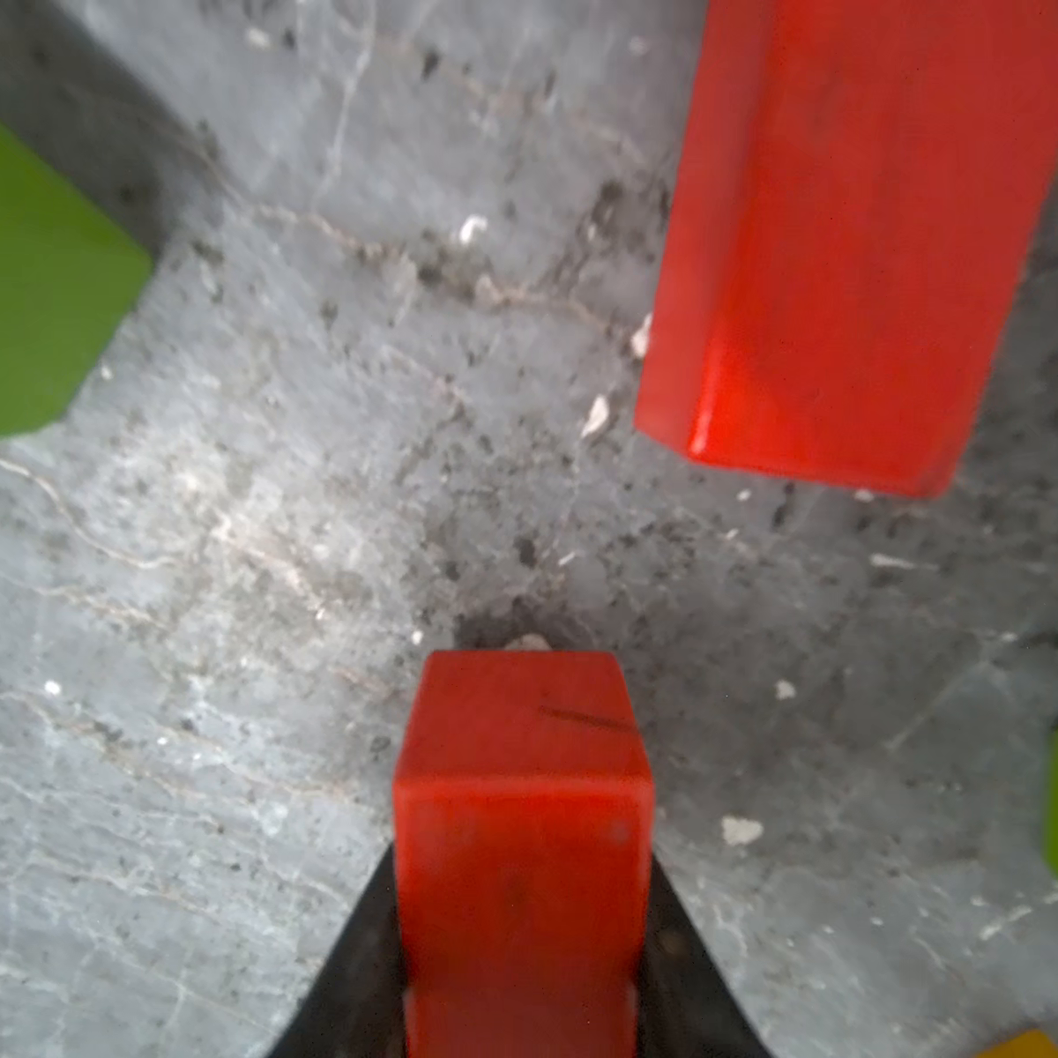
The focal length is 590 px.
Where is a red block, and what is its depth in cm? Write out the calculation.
Location: (522, 765)
Opposite edges: (396, 854), (651, 854)
Size in pixels = 651 − 396 = 255 px
True size ≈ 2.9 cm
Distance = focal length × true size ÷ size in pixels = 590 × 2.9 ÷ 255 = 6.7 cm
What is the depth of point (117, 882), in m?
0.11
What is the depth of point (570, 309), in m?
0.09
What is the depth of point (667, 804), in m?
0.11
